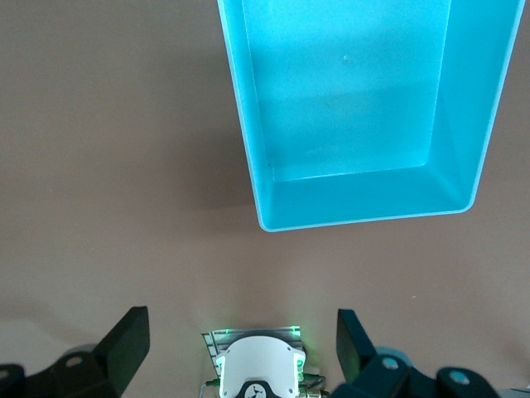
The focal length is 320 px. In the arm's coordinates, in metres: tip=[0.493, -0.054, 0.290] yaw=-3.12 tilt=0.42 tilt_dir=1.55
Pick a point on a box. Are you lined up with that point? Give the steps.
Box: at (363, 200)
Where the gripper would land: (258, 150)
Gap right in the picture ≈ 0.129 m
Gap up in the picture ≈ -0.068 m
Picture right, in the arm's axes = (cos(yaw), sin(yaw)) = (cos(-3.12), sin(-3.12)) = (-1.000, -0.022)
Picture up, in the arm's axes = (-sin(yaw), cos(yaw)) = (0.022, -1.000)
Move = gap right · picture right + gap up · picture up = 0.129 · (-1.000, -0.022) + (-0.068) · (0.022, -1.000) = (-0.130, 0.065) m
Target = tip + move = (0.493, -0.054) + (-0.130, 0.065) = (0.363, 0.011) m
Distance to move = √((-0.130)² + 0.065²) = 0.145 m
Lined up (within 0.02 m)? 0.145 ≥ 0.02, so no
